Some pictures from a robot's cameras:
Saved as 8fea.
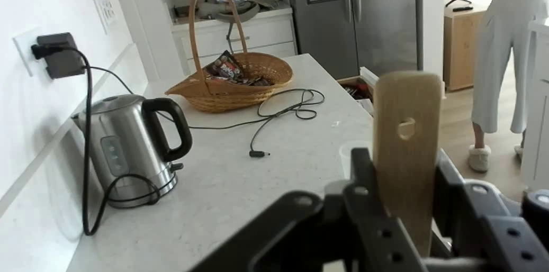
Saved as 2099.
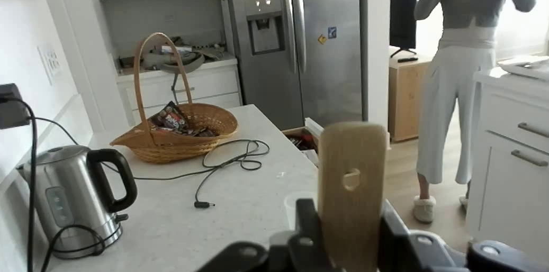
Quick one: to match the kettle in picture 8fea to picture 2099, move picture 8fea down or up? down
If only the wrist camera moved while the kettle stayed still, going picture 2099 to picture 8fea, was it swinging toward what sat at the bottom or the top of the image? the bottom
